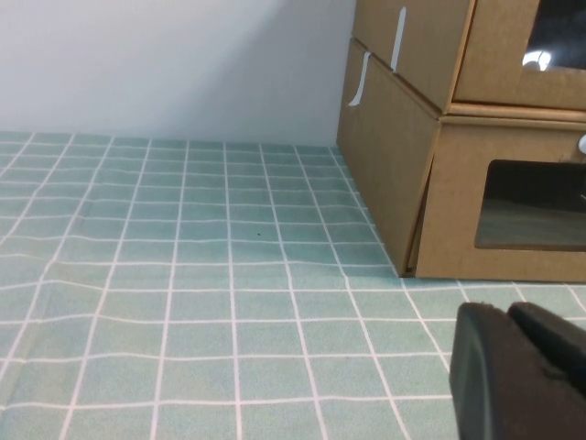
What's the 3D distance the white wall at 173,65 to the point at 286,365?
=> My estimate is 44.8 centimetres.
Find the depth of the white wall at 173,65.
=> Close to 68.5 centimetres.
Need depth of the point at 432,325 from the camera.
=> It's about 42.5 centimetres away.
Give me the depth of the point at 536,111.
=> Approximately 40.7 centimetres.
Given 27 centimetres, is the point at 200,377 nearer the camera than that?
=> nope
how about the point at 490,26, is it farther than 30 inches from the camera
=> nope
